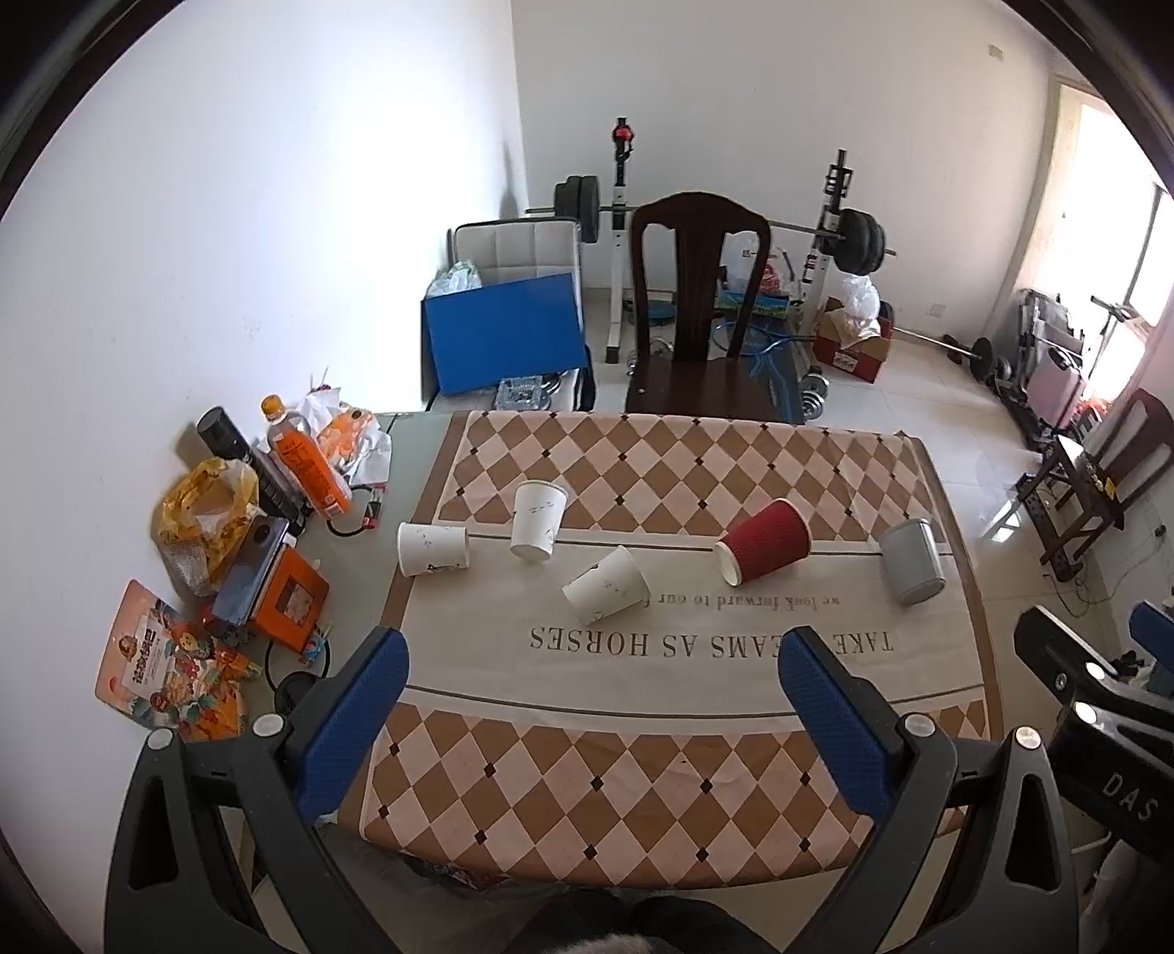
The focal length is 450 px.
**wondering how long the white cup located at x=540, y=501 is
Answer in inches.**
4.2 in

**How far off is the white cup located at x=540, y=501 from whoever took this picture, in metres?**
0.583 m

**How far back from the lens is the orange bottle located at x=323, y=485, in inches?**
23.3 in

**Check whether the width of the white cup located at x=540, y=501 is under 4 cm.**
no

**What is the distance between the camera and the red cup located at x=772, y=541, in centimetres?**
52.6 cm

